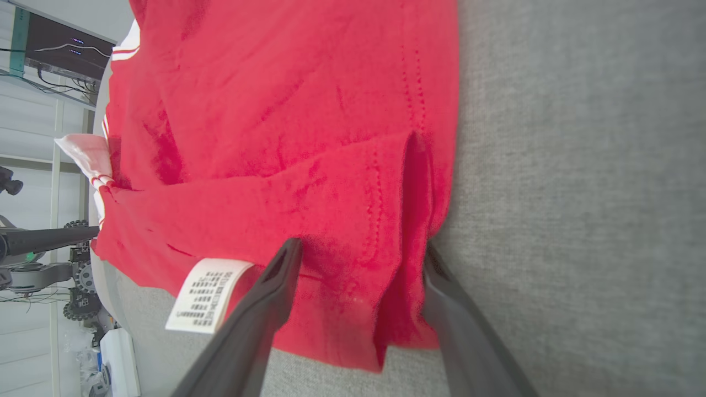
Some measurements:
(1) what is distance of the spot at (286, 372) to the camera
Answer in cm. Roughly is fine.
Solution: About 13 centimetres.
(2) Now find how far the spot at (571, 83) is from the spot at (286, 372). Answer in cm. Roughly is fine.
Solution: About 16 centimetres.
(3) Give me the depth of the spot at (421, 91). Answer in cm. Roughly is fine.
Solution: About 9 centimetres.
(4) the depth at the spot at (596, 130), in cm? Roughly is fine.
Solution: About 6 centimetres.
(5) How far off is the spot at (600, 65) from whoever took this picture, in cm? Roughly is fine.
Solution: About 6 centimetres.
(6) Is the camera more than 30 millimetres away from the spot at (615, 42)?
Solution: Yes.
